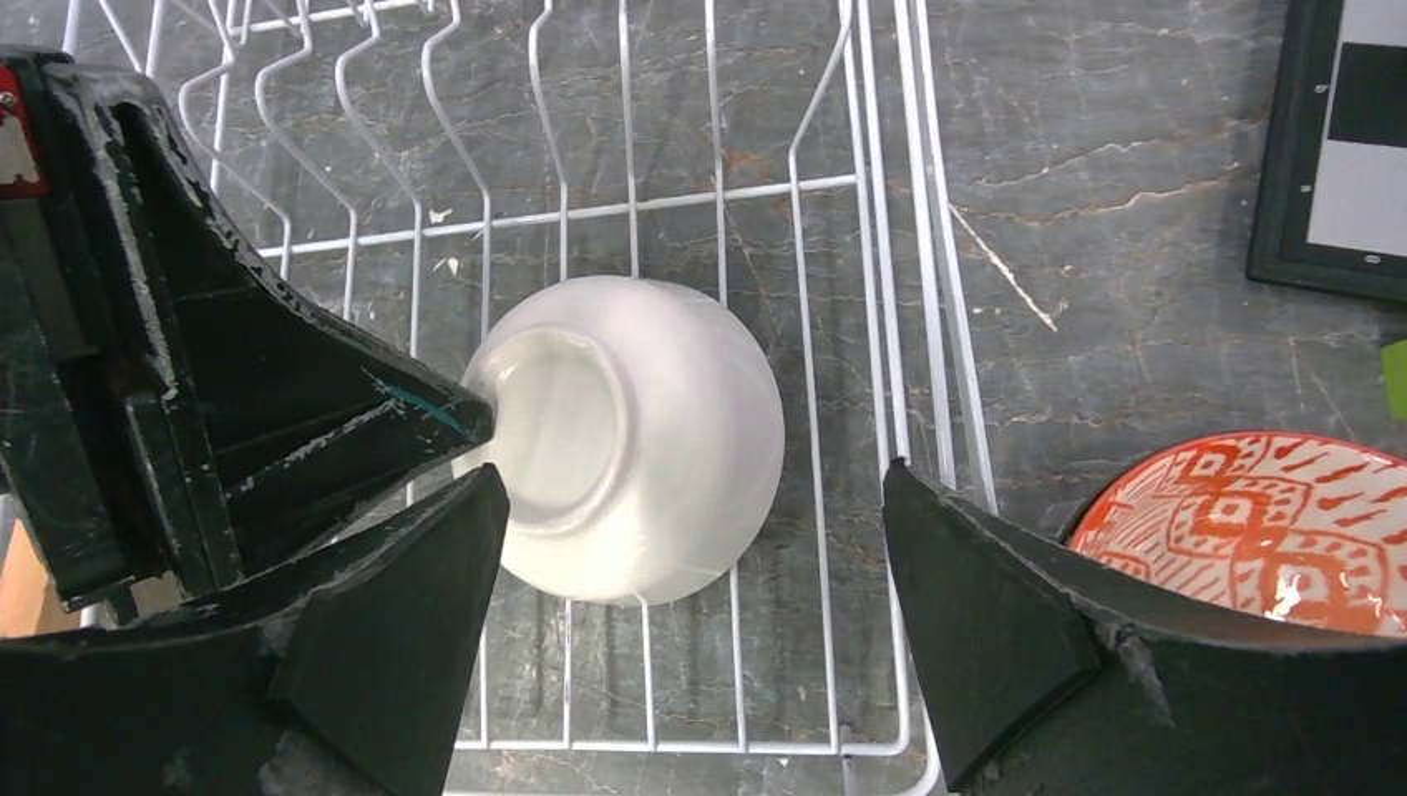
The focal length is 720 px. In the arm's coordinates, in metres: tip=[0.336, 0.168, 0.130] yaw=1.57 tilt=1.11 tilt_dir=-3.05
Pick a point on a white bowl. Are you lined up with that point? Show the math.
White bowl: pixel (618, 368)
Where the gripper would land if lowered straight down: (726, 499)
Error right in the image ≈ -0.028 m
Error up in the image ≈ 0.035 m
Image right, in the arm's axes = (cos(yaw), sin(yaw)) = (cos(1.57), sin(1.57)) = (0.001, 1.000)
Image up, in the arm's axes = (-sin(yaw), cos(yaw)) = (-1.000, 0.001)
Move = error right · image right + error up · image up = -0.028 · (0.001, 1.000) + 0.035 · (-1.000, 0.001) = (-0.035, -0.028) m
Goal = tip + move = (0.336, 0.168) + (-0.035, -0.028) = (0.301, 0.140) m
Length of the move = √((-0.035)² + (-0.028)²) = 0.045 m
Lined up (within 0.02 m)? 0.045 ≥ 0.02, so no
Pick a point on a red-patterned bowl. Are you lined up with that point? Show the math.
Red-patterned bowl: pixel (1253, 521)
Where the gripper would land if lowered straight down: (726, 499)
Error right in the image ≈ 0.146 m
Error up in the image ≈ -0.006 m
Image right, in the arm's axes = (cos(yaw), sin(yaw)) = (cos(1.57), sin(1.57)) = (0.001, 1.000)
Image up, in the arm's axes = (-sin(yaw), cos(yaw)) = (-1.000, 0.001)
Move = error right · image right + error up · image up = 0.146 · (0.001, 1.000) + (-0.006) · (-1.000, 0.001) = (0.006, 0.146) m
Goal = tip + move = (0.336, 0.168) + (0.006, 0.146) = (0.342, 0.314) m
Length of the move = √(0.006² + 0.146²) = 0.146 m
Lined up (within 0.02 m)? 0.146 ≥ 0.02, so no
